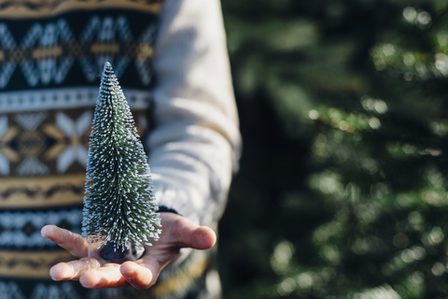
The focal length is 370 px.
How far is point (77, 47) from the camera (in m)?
0.460
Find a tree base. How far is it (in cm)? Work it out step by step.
Pixel: (121, 253)
Edge pixels: (100, 253), (145, 252)
Size in the image = √((145 − 100)² + (253 − 252)²) = 45 px
Actual size ≈ 3.9 cm
Distance = focal length × actual size / size in the image = 370 × 3.9 / 45 = 32.1 cm
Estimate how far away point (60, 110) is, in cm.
46.7
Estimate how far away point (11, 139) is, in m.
0.474
